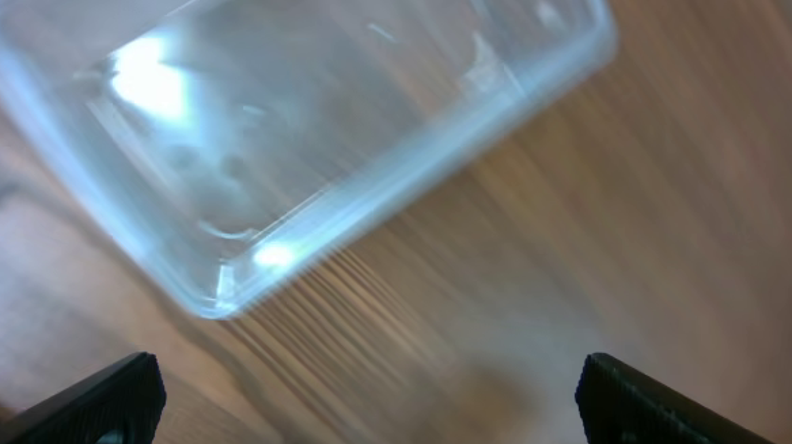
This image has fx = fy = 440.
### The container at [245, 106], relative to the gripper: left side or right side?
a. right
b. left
b

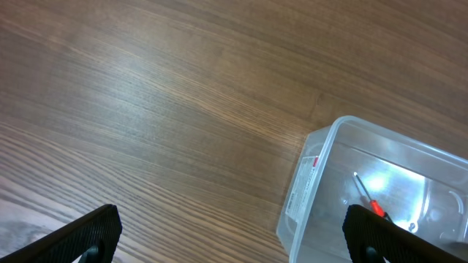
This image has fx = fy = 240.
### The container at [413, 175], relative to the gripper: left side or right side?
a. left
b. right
b

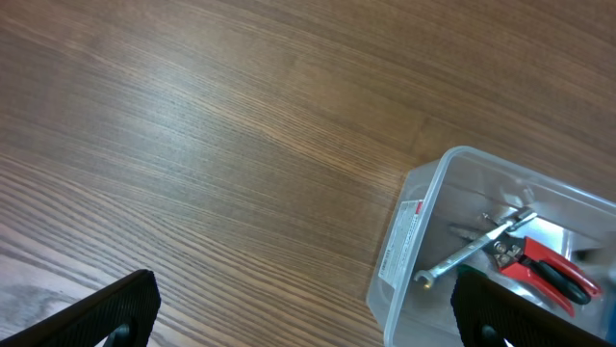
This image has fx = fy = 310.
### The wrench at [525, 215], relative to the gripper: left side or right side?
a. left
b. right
b

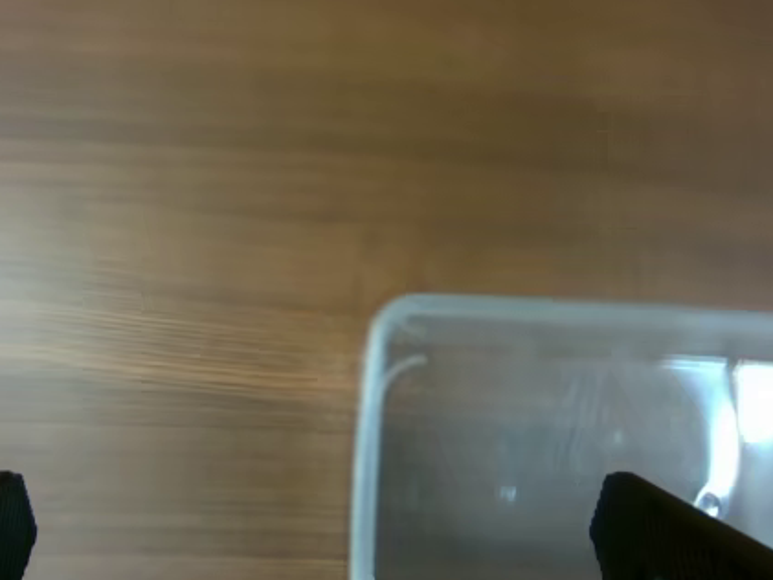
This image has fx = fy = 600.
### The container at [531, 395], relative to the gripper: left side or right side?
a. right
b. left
a

